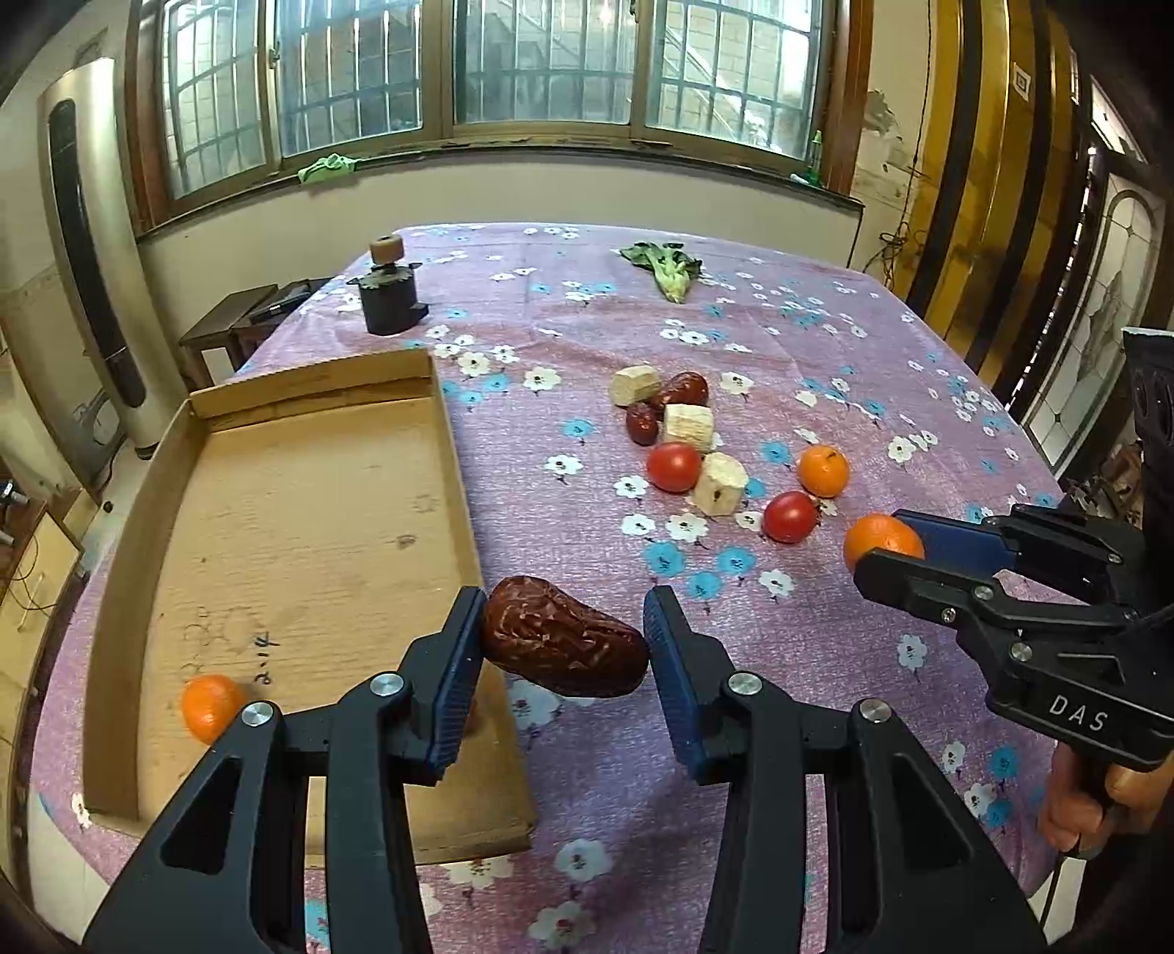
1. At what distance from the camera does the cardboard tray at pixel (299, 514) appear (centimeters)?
About 23.4 centimeters.
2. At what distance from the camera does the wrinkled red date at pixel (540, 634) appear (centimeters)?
About 10.3 centimeters.
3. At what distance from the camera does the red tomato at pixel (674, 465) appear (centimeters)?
About 25.7 centimeters.
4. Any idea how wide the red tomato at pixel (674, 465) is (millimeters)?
About 32 millimeters.
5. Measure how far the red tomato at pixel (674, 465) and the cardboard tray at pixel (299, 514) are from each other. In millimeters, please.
About 223 millimeters.
